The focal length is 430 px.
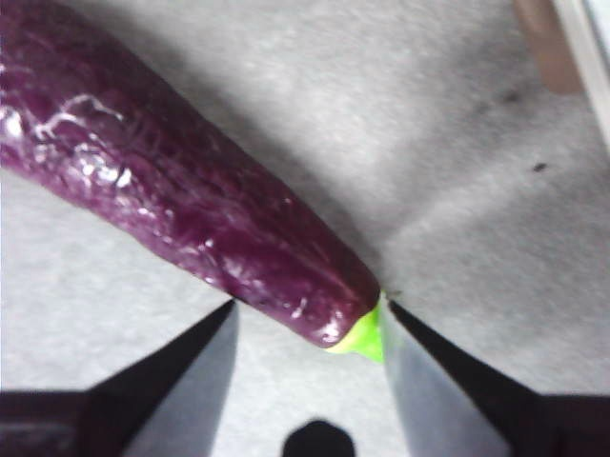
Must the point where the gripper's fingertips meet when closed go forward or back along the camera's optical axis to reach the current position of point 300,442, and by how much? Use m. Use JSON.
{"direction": "back", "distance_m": 0.050}

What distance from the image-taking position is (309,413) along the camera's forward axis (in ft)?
0.577

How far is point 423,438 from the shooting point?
98 millimetres

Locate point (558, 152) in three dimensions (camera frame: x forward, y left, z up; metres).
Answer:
(0.141, -0.080, 0.024)

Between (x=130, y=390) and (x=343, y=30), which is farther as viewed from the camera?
(x=343, y=30)

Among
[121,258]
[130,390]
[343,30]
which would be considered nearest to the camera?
[130,390]

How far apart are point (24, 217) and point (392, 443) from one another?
166mm

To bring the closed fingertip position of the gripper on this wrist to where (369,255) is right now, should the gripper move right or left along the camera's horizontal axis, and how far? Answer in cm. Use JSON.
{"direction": "right", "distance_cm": 1.9}

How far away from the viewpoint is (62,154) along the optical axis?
0.105 m

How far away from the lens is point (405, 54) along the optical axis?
133 millimetres

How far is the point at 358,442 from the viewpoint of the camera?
7.06 inches

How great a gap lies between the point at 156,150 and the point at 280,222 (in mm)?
37

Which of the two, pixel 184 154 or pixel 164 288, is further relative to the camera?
pixel 164 288

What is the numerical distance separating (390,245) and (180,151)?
7.9 cm

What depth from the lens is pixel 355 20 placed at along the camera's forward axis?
0.130 metres

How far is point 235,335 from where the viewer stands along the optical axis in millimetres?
122

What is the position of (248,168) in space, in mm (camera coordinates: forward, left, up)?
(123, 18, 17)

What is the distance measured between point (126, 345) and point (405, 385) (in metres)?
0.113

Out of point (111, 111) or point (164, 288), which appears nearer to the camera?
point (111, 111)

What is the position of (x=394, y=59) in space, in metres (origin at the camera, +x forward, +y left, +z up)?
(0.133, -0.025, 0.052)

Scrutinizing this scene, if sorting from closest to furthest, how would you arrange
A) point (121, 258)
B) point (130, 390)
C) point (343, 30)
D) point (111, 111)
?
point (130, 390)
point (111, 111)
point (343, 30)
point (121, 258)

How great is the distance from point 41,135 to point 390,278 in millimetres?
115

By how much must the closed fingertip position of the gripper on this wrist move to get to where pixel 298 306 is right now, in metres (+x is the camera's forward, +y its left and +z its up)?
(0.000, 0.005, 0.007)

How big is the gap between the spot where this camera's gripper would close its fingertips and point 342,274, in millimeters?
18

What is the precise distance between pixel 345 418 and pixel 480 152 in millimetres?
116

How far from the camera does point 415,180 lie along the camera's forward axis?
14.5 cm

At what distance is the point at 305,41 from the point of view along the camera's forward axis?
13.2 cm
